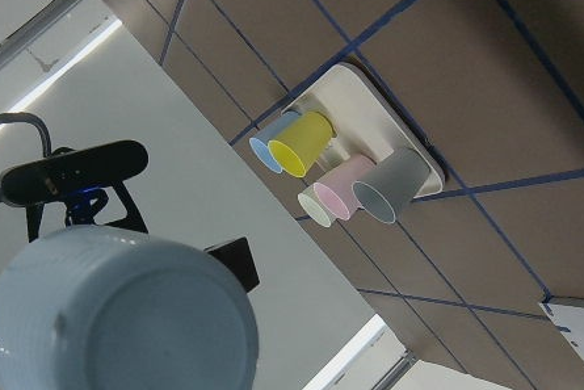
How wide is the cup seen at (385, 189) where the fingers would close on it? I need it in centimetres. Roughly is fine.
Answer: roughly 6 cm
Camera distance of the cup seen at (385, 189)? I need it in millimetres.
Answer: Depth: 791 mm.
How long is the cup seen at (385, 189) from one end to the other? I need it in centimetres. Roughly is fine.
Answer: Best guess, 10 cm.
